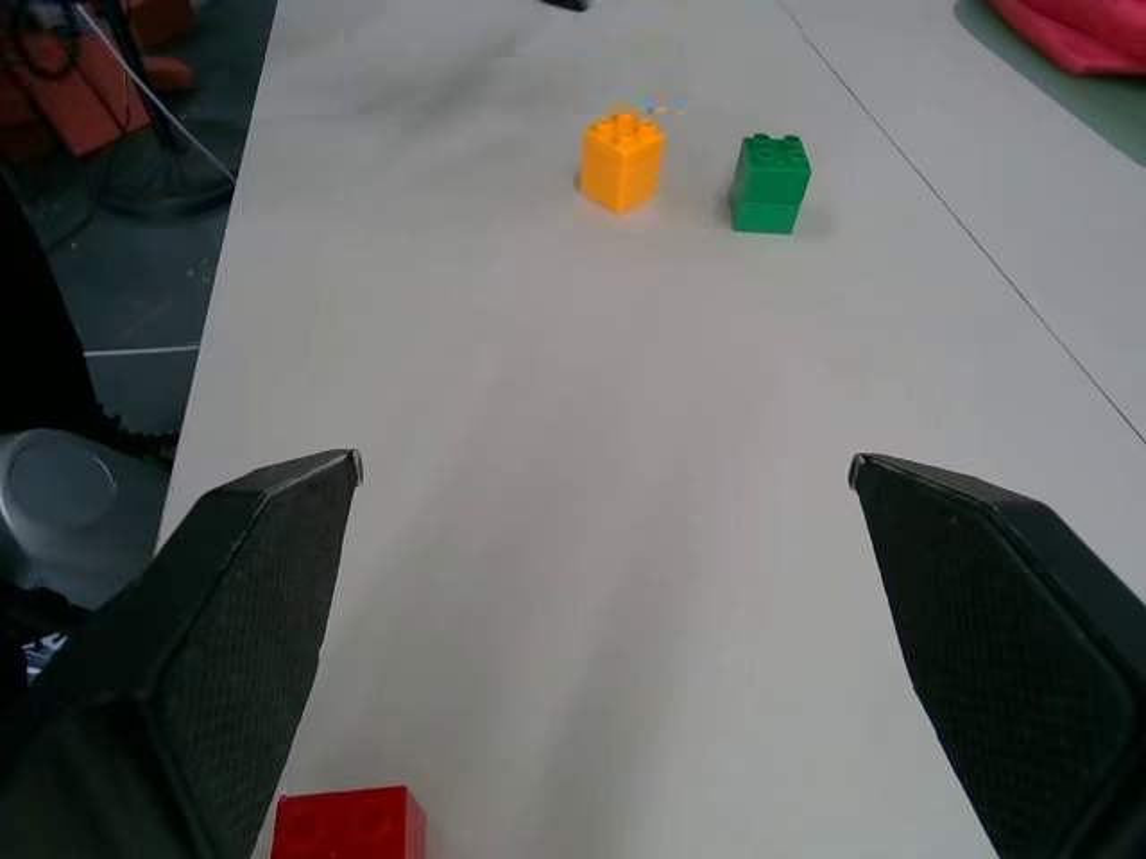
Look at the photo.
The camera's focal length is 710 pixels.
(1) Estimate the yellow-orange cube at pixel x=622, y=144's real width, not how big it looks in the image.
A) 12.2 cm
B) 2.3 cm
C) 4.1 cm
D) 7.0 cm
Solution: C
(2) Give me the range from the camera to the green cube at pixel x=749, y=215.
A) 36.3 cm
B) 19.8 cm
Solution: A
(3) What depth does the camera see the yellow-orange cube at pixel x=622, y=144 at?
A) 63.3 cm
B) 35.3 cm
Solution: B
